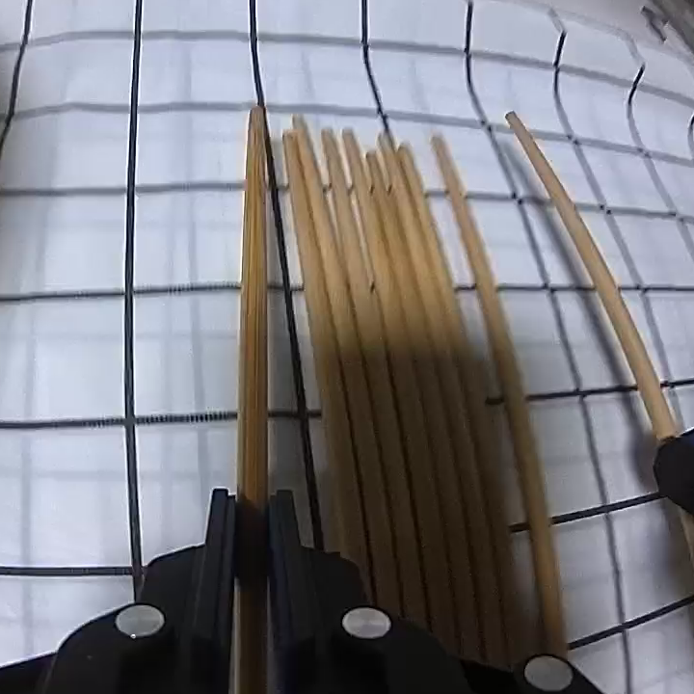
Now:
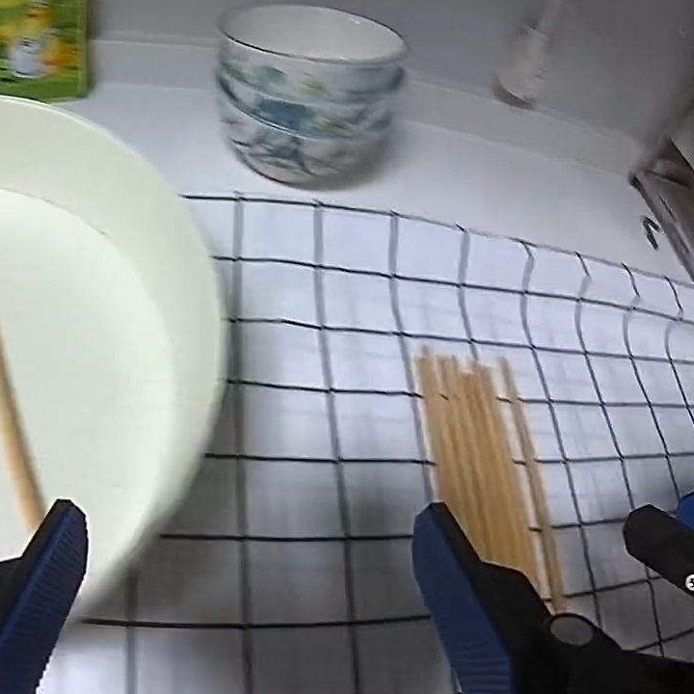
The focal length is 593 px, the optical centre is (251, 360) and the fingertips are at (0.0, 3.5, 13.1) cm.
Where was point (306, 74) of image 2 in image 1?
out of view
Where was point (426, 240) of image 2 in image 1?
out of view
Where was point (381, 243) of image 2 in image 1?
out of view
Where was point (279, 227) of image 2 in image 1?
out of view
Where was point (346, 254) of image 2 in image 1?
[179, 15]
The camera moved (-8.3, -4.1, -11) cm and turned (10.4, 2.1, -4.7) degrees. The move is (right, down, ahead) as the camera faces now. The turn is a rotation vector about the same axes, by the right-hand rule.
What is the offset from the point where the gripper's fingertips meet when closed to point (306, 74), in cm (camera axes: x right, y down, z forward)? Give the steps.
In image 1: out of view, so can't triangulate
Estimated depth ~ 29.7 cm
Right of the camera ~ 3.0 cm
Down from the camera ~ -15.7 cm
Offset = (right, down, depth) - fingertips = (3.0, -15.7, 29.7) - (0.0, 3.5, 13.1) = (3.0, -19.2, 16.6) cm
Between the fingers? no
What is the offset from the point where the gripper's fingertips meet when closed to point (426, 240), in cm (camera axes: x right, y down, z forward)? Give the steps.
In image 1: out of view, so can't triangulate
Estimated depth ~ 34.8 cm
Right of the camera ~ 10.8 cm
Down from the camera ~ -7.4 cm
Offset = (right, down, depth) - fingertips = (10.8, -7.4, 34.8) - (0.0, 3.5, 13.1) = (10.8, -10.9, 21.7) cm
Between the fingers? no
